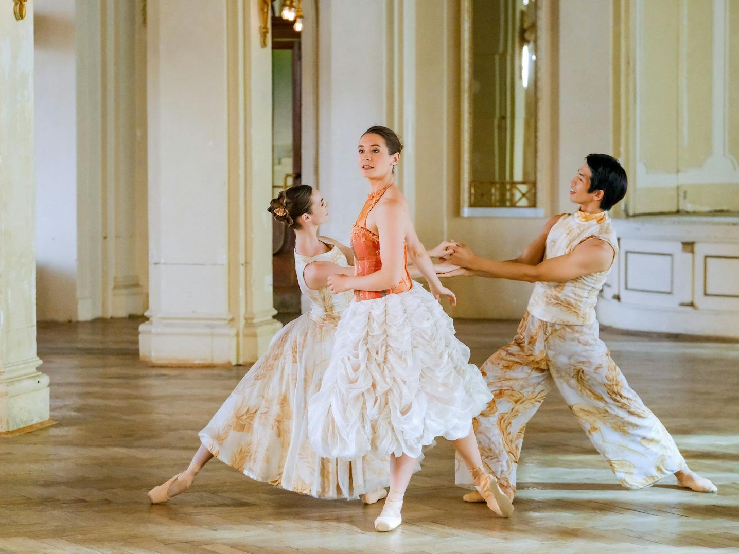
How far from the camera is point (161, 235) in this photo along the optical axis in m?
13.4

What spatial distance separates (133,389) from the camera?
1177cm

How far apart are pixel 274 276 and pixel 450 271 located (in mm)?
13979

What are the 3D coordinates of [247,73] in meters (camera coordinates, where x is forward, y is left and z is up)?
(13.41, 0.86, 1.45)

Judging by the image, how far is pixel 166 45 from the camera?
13244 mm

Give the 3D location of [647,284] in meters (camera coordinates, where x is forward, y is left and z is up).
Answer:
(17.20, -2.53, -0.07)

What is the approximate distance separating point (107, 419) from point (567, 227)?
3.72m

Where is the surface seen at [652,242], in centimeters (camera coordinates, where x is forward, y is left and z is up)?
(1708, -256, 31)

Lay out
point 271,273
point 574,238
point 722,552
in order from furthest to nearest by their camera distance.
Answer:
point 271,273 > point 574,238 > point 722,552

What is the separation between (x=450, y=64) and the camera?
61.0 feet

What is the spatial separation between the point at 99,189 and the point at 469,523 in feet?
42.0

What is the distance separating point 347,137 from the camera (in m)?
17.6

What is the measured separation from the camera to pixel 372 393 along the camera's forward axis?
6354 mm

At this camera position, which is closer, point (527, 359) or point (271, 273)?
point (527, 359)

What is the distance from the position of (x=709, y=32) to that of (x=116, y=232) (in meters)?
6.56

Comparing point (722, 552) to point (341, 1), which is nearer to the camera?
point (722, 552)

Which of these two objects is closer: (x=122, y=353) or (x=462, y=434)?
(x=462, y=434)

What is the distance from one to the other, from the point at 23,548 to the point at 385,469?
1.49 m

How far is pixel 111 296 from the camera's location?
19.0m

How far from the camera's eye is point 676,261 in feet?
54.8

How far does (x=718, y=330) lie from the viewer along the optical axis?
1626 cm

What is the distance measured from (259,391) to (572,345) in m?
1.20

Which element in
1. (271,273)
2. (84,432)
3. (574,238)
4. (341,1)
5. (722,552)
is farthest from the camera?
(341,1)
